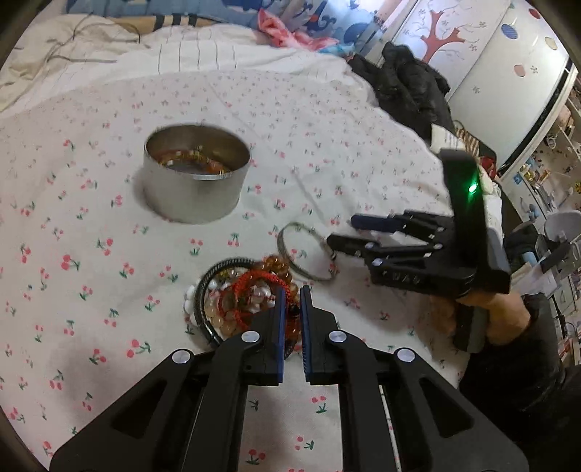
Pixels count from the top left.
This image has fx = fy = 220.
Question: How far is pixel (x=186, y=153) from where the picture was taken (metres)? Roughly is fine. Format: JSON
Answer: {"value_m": 0.21}

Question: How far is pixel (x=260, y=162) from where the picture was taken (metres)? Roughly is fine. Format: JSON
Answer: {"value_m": 0.25}

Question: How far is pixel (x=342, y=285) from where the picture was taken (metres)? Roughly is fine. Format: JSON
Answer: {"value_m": 0.20}

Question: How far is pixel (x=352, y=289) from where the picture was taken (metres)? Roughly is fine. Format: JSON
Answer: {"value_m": 0.20}

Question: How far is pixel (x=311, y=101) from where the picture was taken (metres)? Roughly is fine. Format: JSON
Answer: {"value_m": 0.44}

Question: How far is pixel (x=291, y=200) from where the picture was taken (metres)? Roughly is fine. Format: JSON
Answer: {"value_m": 0.24}

